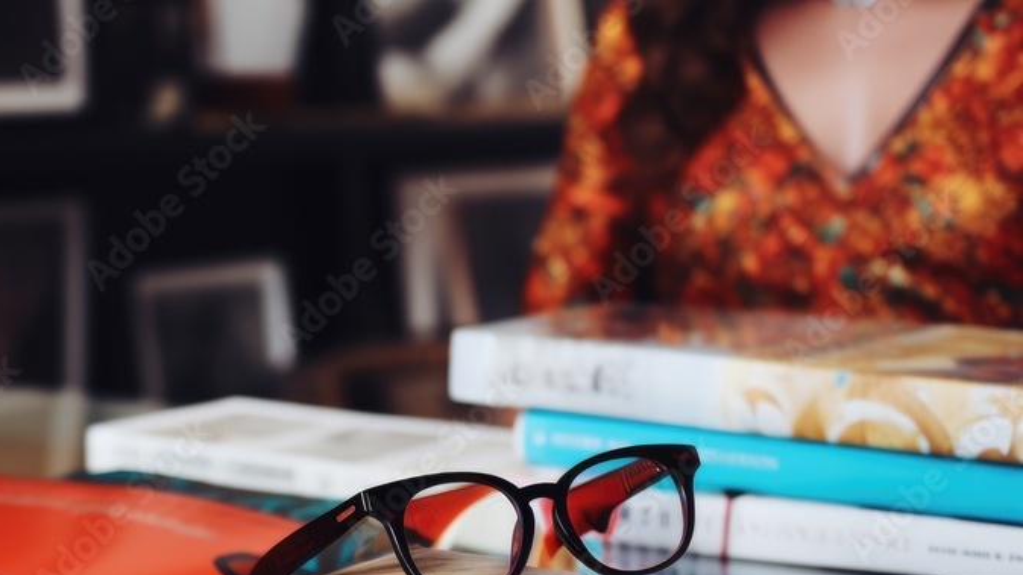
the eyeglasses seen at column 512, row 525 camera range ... 0.98 m
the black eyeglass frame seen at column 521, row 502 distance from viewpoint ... 0.88 m
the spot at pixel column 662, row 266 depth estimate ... 1.62 m
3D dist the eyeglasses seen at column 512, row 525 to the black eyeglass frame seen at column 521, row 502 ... 0.10 m
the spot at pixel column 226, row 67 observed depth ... 2.67 m
